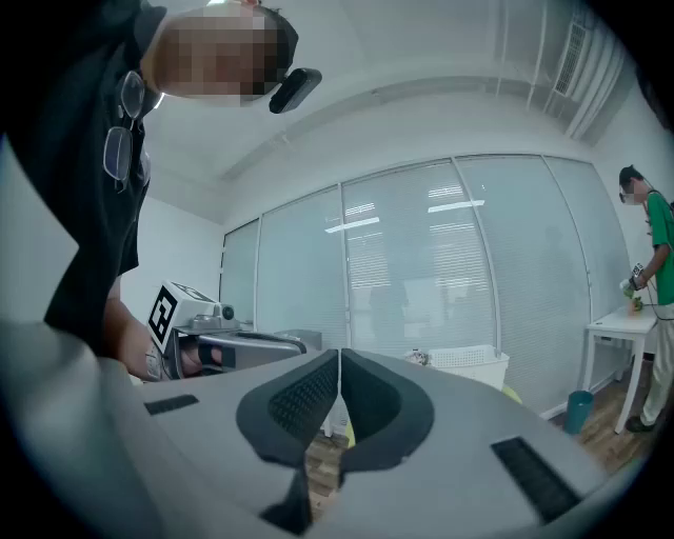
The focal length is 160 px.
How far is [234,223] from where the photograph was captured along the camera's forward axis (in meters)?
2.050

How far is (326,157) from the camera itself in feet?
5.140

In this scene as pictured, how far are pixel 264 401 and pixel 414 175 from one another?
1586mm

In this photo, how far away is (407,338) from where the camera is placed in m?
1.028

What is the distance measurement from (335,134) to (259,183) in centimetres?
122.8

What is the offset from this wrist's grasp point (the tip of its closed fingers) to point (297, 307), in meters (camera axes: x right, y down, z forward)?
(-0.364, 0.296, 1.285)

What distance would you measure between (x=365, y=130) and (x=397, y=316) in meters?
1.932

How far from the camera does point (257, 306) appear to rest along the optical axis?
1.593 m

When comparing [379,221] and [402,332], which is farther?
[379,221]

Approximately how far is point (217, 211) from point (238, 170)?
787 millimetres

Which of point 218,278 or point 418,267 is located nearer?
point 418,267

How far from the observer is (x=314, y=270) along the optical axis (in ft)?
4.554

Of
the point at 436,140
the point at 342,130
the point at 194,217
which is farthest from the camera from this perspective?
the point at 194,217

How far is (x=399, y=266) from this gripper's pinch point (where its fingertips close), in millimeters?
1122

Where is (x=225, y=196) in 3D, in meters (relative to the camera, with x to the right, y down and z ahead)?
(-1.904, -1.236, 2.225)

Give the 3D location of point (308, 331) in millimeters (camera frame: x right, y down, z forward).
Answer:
(-255, 516, 1266)

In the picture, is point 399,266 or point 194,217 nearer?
point 399,266

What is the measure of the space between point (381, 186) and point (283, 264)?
3.854ft

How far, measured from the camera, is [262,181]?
77.08 inches

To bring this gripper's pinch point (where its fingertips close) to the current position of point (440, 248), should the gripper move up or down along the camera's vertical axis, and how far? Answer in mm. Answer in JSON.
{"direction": "up", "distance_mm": 201}

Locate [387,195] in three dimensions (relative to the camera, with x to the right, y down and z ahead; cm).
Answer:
(41.1, -63.0, 125.1)

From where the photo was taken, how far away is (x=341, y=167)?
4.790ft

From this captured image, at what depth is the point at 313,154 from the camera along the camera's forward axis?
5.460ft

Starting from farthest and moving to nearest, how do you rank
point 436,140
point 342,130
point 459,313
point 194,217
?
1. point 194,217
2. point 342,130
3. point 436,140
4. point 459,313

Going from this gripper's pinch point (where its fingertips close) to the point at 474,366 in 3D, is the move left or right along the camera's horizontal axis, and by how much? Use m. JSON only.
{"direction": "right", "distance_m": 0.730}

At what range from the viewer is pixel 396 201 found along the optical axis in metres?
1.213

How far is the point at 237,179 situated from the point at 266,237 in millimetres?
1670
